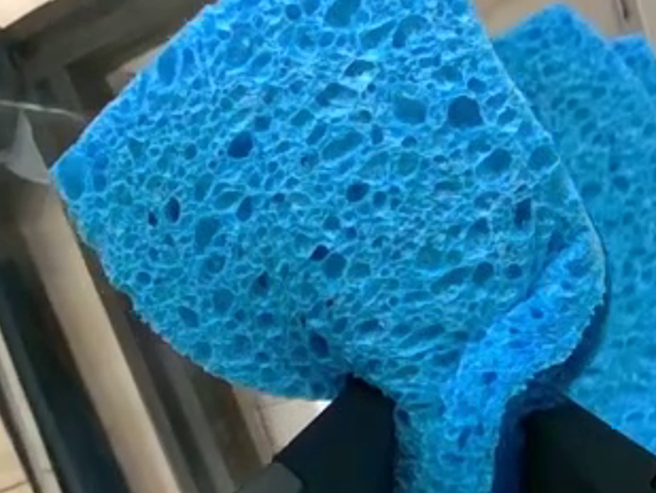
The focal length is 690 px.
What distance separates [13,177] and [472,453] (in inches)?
7.37

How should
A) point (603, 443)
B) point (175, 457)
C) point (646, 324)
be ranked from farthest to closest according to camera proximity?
point (175, 457), point (646, 324), point (603, 443)

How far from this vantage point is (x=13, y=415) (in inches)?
9.04

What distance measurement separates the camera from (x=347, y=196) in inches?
3.58

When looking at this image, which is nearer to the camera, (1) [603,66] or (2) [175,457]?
(1) [603,66]

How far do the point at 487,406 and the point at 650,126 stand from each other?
83 mm

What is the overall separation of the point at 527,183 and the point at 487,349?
0.022 meters

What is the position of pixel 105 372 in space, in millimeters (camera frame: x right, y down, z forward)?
(-74, 43, 237)

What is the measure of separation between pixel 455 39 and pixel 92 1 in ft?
0.495

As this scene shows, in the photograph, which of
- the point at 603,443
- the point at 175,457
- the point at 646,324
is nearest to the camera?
the point at 603,443

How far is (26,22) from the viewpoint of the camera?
209 millimetres

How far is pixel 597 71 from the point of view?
0.138 metres

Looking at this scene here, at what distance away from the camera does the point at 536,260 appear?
8.6cm

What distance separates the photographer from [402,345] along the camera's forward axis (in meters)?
0.089

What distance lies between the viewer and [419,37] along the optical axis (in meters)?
0.089

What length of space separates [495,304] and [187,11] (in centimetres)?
15.8

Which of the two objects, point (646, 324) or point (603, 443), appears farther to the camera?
point (646, 324)

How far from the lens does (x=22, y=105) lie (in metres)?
0.217

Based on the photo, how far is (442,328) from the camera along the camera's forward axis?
8.8 cm

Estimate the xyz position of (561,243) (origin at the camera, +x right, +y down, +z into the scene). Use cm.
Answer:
(3.0, 0.0, 8.7)

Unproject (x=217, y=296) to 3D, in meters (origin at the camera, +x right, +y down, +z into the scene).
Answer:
(-0.016, 0.007, 0.103)

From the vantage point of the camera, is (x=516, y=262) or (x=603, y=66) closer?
(x=516, y=262)
